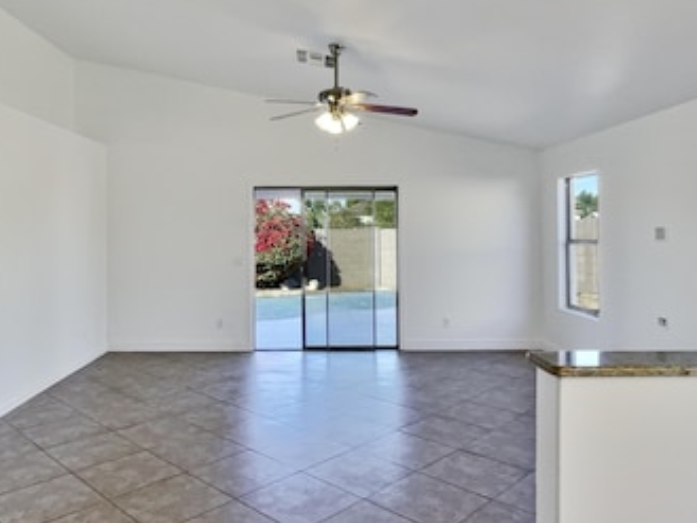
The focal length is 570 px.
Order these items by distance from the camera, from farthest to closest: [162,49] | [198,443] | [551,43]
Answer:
[162,49] > [198,443] > [551,43]

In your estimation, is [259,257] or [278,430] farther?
[259,257]

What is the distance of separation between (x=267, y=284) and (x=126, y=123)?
262 centimetres

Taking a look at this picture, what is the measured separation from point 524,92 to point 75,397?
473 centimetres

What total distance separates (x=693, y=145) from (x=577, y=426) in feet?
9.57

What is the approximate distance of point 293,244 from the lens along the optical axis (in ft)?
23.6

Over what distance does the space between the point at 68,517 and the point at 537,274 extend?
5.68m

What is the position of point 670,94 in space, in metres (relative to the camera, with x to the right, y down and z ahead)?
(2.32, -1.23, 4.23)

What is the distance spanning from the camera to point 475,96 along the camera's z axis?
4.99 meters

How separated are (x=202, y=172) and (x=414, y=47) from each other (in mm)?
3653

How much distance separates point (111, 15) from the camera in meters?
4.35

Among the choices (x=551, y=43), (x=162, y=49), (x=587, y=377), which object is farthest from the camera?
(x=162, y=49)

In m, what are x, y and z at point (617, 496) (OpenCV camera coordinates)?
(1.08, 0.94, 2.53)

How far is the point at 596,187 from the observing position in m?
6.00

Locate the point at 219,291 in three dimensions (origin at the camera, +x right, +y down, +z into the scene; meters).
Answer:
(-1.59, 0.33, 6.93)

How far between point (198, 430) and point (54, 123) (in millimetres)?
3402

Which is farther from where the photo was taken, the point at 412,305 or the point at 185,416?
the point at 412,305

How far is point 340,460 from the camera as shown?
3.97 m

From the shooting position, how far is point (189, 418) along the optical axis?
473cm

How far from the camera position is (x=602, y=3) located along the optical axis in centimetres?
284

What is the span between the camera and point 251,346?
23.1 ft

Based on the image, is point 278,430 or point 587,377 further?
point 278,430

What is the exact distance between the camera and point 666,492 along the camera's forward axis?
8.33ft
